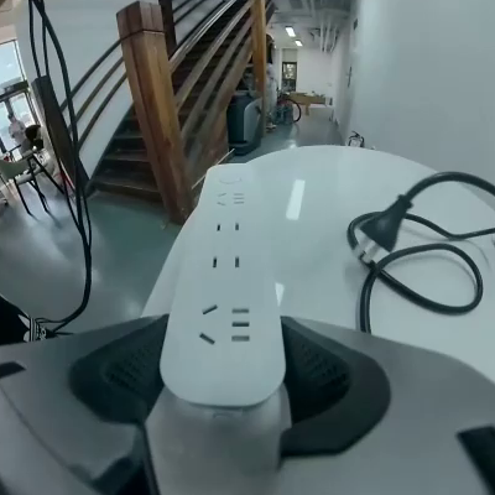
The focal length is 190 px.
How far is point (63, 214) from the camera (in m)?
1.614
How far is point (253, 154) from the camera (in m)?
2.355
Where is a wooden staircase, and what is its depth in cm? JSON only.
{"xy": [160, 89], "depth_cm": 76.2}
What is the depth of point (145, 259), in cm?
115.7
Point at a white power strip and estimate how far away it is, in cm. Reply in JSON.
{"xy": [228, 275], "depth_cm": 10.3}
